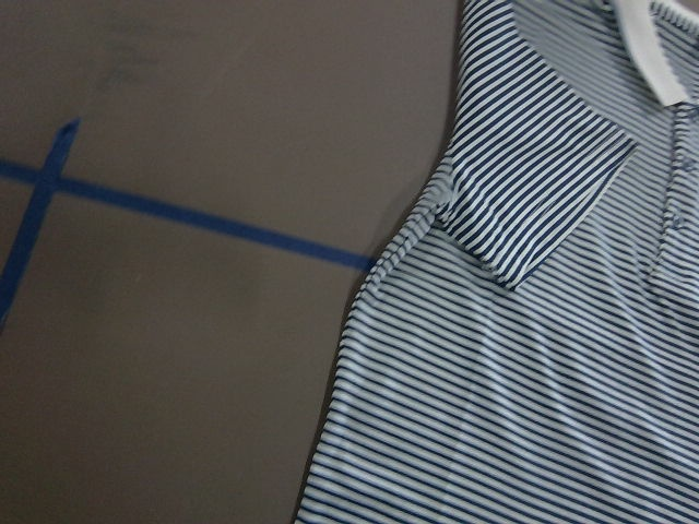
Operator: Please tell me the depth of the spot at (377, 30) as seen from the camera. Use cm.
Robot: 35.8 cm.
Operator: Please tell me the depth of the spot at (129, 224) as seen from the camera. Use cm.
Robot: 28.8 cm.
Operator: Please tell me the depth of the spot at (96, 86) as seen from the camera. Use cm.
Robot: 29.9 cm.
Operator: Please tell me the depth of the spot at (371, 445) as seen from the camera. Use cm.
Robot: 29.6 cm.
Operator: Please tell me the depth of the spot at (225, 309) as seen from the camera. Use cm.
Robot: 29.3 cm.
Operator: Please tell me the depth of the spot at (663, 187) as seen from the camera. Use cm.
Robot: 39.4 cm.
